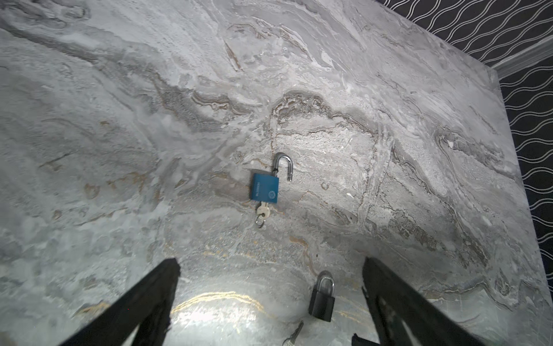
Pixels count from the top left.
To be placed on the black padlock at pixel (321, 304), does the blue square-bodied padlock at pixel (265, 183) have to go down or up in the frame?
Answer: Down.
Moving the gripper 55 millimetres ahead, are its fingertips left short of the black padlock at pixel (321, 304)? Reply YES or NO.
Answer: YES.
From the camera's view, does the black padlock at pixel (321, 304) sit left or right of the gripper?
Answer: Right.
